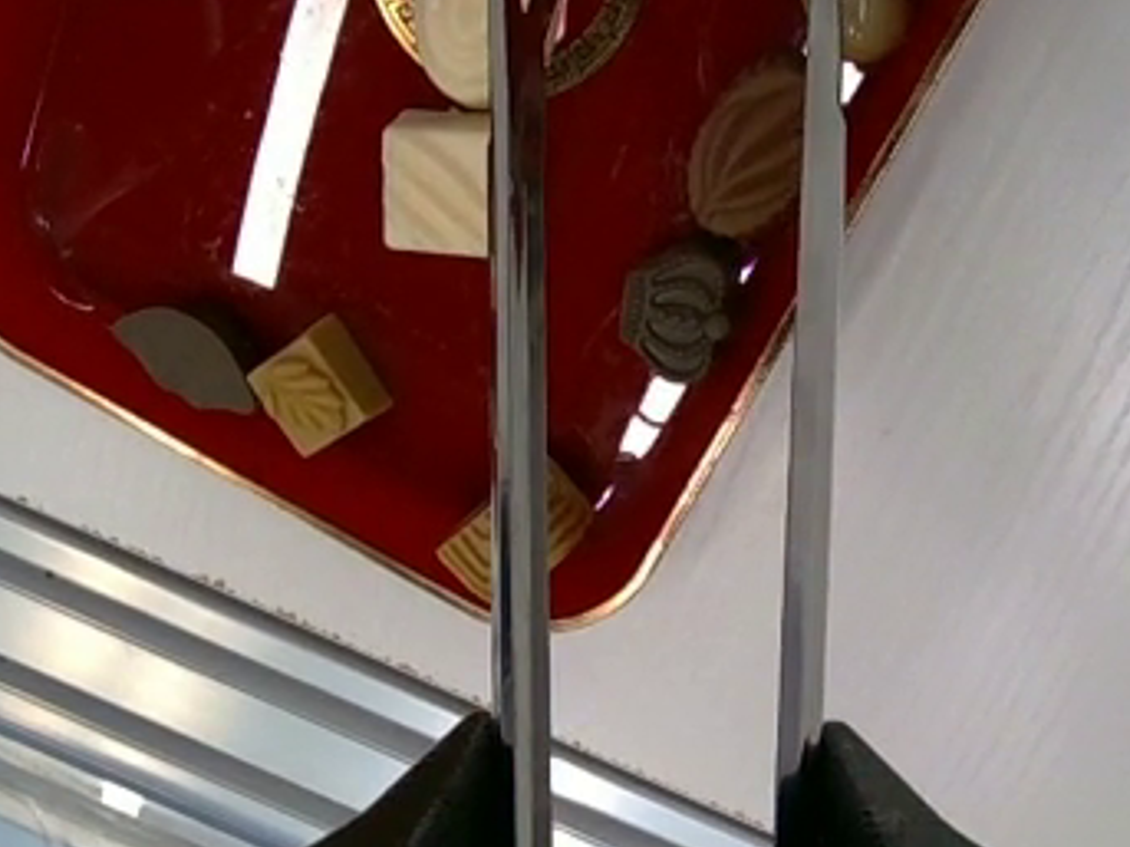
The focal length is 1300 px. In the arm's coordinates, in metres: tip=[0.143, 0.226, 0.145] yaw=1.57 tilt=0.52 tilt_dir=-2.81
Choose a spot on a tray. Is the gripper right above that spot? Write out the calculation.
Tray: pixel (182, 67)
Where the gripper would land: (782, 447)
Gap right in the picture ≈ -0.123 m
Gap up in the picture ≈ 0.074 m
Picture right, in the arm's axes = (cos(yaw), sin(yaw)) = (cos(1.57), sin(1.57)) = (0.001, 1.000)
Picture up, in the arm's axes = (-sin(yaw), cos(yaw)) = (-1.000, 0.001)
Move = gap right · picture right + gap up · picture up = -0.123 · (0.001, 1.000) + 0.074 · (-1.000, 0.001) = (-0.074, -0.123) m
Target = tip + move = (0.143, 0.226) + (-0.074, -0.123) = (0.069, 0.103) m
Length of the move = √((-0.074)² + (-0.123)²) = 0.144 m
Lined up (within 0.02 m)? 0.144 ≥ 0.02, so no
